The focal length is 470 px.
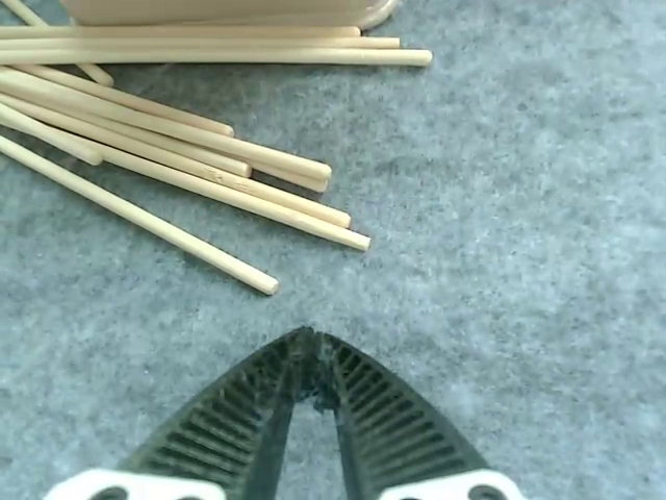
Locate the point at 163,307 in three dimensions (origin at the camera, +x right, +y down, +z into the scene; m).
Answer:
(-0.062, 0.020, 0.161)

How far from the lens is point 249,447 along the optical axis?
87mm

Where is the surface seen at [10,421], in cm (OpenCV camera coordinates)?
(-11.0, 5.7, 15.5)

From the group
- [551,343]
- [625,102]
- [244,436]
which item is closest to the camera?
[244,436]

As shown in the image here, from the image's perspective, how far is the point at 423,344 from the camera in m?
0.15

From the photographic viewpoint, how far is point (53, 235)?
176mm

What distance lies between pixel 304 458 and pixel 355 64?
0.464ft

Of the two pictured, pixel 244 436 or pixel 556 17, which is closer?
pixel 244 436

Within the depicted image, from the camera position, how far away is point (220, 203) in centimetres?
17.3

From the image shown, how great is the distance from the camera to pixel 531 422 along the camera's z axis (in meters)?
0.14

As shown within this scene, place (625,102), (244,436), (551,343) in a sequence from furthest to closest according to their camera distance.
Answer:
(625,102), (551,343), (244,436)

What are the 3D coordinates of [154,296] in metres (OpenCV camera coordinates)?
(-0.066, 0.016, 0.163)

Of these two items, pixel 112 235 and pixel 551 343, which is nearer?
pixel 551 343

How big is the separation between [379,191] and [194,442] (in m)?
0.10

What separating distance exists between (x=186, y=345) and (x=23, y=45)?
0.14 meters

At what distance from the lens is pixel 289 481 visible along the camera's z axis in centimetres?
13.8

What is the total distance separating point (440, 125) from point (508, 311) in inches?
2.79

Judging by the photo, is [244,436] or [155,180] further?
[155,180]

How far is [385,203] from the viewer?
164mm

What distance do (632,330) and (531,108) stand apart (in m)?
0.08

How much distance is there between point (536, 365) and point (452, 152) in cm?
7.6

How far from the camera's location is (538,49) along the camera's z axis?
17.6 cm

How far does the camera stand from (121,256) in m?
0.17
